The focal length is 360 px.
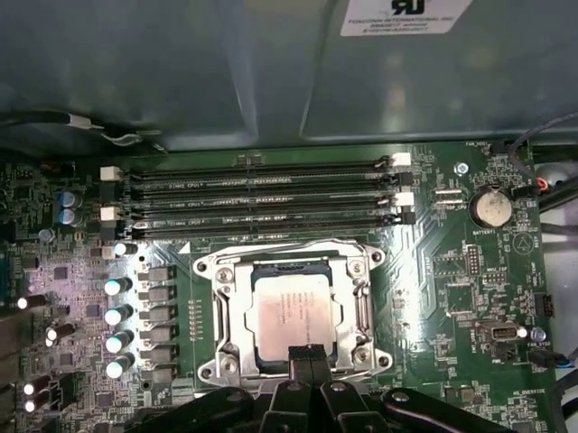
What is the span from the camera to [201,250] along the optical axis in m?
0.192

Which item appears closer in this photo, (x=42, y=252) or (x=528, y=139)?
(x=42, y=252)

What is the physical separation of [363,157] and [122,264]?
0.142 metres

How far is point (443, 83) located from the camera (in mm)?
131

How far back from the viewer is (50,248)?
0.189m

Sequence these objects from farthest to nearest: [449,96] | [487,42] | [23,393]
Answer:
[23,393] > [449,96] > [487,42]

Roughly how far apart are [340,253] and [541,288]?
0.116 m

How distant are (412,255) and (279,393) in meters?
0.120

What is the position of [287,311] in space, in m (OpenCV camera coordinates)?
(0.000, 0.047, 0.184)

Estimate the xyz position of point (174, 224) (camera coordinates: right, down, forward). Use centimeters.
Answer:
(-6.0, 0.2, 19.2)

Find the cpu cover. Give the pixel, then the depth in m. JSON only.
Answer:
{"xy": [360, 311], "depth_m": 0.187}

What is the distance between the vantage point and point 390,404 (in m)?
0.104

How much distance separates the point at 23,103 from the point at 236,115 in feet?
0.262

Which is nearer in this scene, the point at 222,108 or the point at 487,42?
the point at 487,42

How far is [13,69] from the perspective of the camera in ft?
0.360

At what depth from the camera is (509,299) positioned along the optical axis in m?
0.197

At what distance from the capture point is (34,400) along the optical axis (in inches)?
6.80

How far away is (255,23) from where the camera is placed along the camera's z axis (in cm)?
9.1
